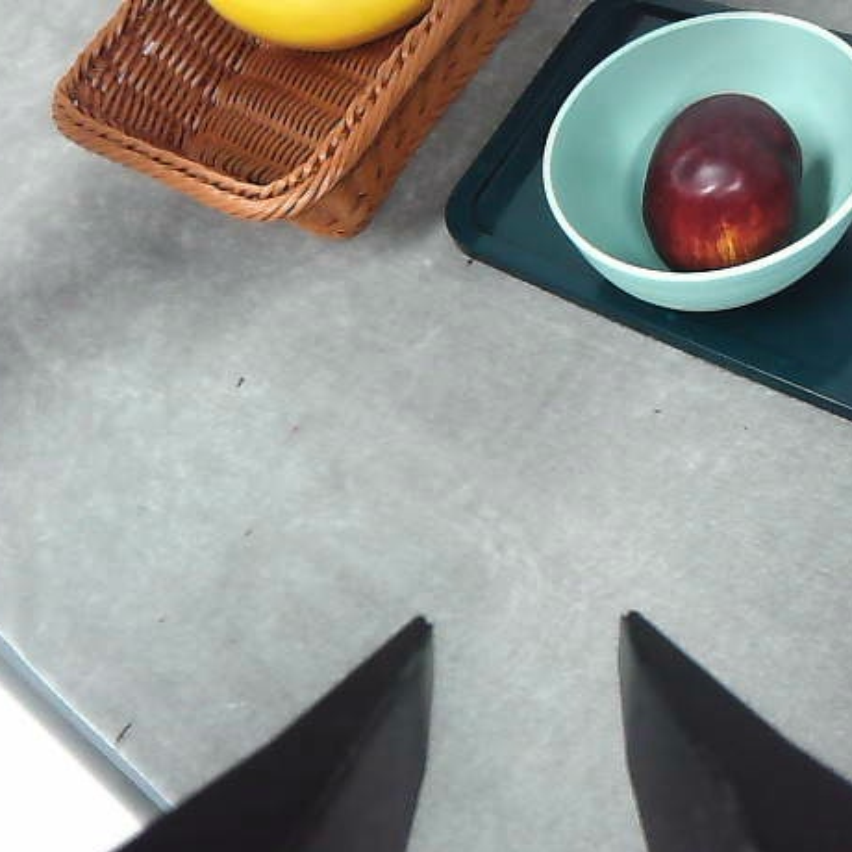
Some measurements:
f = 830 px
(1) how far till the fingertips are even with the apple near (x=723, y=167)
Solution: The apple near (x=723, y=167) is 203 mm ahead.
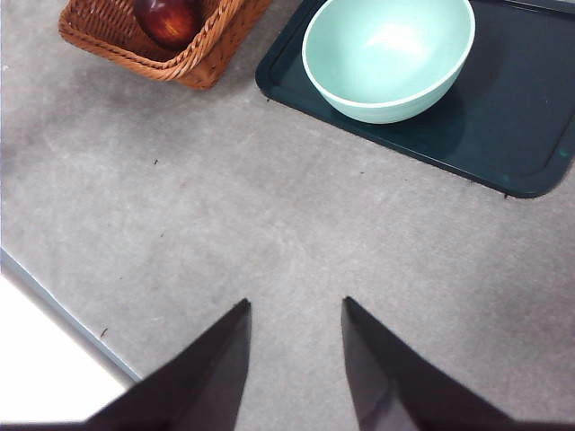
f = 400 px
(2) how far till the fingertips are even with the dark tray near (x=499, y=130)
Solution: The dark tray near (x=499, y=130) is 197 mm ahead.
